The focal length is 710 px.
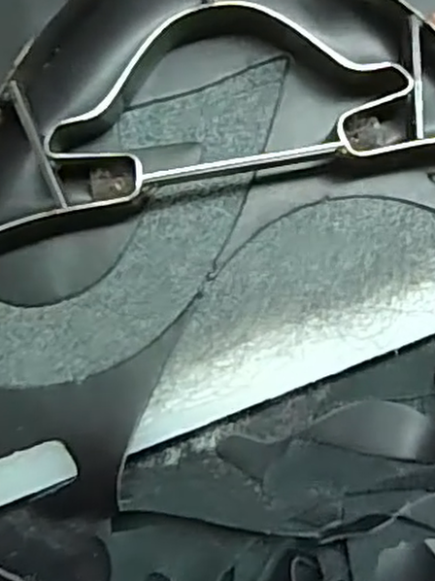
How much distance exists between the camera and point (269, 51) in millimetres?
348

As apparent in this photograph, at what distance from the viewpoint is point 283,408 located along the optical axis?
0.376m

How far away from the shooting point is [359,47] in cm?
33.5

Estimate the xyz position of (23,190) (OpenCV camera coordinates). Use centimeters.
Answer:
(-9.0, -4.7, 33.9)

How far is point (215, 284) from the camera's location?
0.342 meters

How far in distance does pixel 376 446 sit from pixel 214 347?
104 millimetres

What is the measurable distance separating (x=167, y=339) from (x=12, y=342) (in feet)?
0.234

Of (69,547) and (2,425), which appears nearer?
(2,425)

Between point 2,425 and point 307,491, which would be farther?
point 307,491

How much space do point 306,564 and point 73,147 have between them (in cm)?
23.0

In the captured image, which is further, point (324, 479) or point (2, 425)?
point (324, 479)

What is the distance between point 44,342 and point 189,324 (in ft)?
0.222

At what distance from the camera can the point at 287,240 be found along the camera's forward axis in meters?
0.345

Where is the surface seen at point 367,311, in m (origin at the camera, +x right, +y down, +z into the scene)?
(0.074, 0.010, 0.343)

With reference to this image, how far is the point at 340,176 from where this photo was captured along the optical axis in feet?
1.132

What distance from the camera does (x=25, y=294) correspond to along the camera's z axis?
34.6 centimetres

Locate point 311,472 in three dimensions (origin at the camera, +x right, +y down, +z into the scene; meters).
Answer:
(0.049, 0.094, 0.372)

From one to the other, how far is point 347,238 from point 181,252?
0.269ft

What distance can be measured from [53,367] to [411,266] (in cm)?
17.8

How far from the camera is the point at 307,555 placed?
352 mm

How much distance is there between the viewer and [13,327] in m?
0.341
